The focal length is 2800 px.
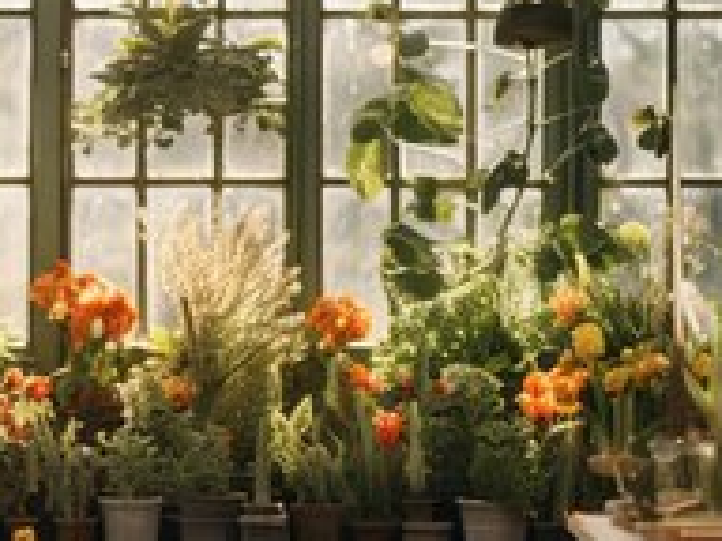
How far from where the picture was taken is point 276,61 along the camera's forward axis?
8400mm

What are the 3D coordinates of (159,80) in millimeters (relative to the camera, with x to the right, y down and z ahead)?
(-559, -528, 7773)

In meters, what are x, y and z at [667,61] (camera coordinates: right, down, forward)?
(0.91, -0.63, 8.49)

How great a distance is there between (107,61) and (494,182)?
3.85 feet

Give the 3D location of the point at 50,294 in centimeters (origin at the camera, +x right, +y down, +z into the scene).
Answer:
(-87, 7, 782)

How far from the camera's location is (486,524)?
751 centimetres

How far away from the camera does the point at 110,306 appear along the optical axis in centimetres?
777

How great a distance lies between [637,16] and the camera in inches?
334

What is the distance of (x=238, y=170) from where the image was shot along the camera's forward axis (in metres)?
8.39

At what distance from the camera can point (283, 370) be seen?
7.97 metres

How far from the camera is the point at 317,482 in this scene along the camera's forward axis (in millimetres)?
7602

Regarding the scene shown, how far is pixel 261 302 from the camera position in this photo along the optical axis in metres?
7.85

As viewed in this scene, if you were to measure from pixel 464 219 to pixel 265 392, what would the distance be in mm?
933

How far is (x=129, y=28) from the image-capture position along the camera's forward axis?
329 inches

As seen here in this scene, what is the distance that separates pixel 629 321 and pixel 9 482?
5.70ft

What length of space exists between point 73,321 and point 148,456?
50 centimetres

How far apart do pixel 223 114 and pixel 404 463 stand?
1.11 metres

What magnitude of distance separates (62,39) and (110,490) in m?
1.44
